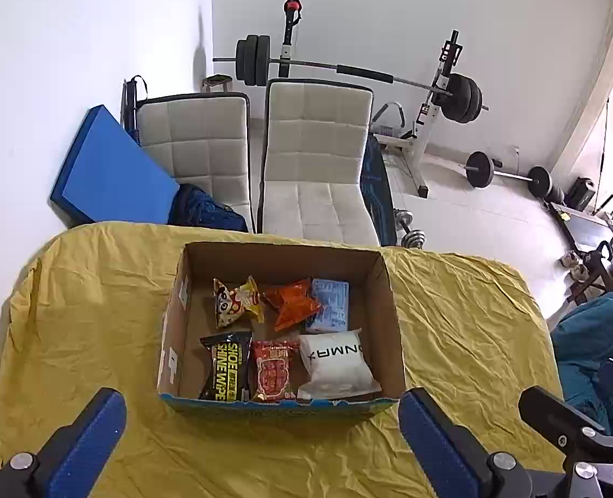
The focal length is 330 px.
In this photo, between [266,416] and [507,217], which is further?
[507,217]

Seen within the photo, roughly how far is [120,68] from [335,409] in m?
1.04

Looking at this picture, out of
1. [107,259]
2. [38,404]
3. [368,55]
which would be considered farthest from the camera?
[368,55]

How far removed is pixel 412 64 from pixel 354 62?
0.40m

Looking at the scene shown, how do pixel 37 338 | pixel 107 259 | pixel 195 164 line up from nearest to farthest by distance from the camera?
pixel 37 338 < pixel 107 259 < pixel 195 164

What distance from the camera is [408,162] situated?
7.606 ft

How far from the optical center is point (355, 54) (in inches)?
73.45

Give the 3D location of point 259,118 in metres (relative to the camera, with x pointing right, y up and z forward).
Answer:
(-0.286, 0.864, 2.061)

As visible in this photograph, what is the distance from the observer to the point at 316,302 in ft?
1.76

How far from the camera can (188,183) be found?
3.554 ft

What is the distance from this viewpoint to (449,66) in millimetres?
1694

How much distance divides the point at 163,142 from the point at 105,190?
1.090 ft

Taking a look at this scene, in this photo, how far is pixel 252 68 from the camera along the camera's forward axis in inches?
61.93

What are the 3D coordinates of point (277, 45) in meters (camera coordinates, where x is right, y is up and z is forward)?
(-0.125, 1.221, 1.714)

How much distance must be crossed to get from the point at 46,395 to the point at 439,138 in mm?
2739

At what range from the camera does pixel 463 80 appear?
167.3cm

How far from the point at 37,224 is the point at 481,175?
8.525ft

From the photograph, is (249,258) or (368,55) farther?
(368,55)

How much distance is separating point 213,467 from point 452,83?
2174mm

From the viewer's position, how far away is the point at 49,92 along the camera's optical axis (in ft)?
1.61

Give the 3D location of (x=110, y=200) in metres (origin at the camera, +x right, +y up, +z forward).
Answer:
(-0.477, 0.134, 0.716)

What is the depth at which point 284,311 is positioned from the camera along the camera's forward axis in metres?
0.52

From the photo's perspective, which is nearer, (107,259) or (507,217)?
(107,259)
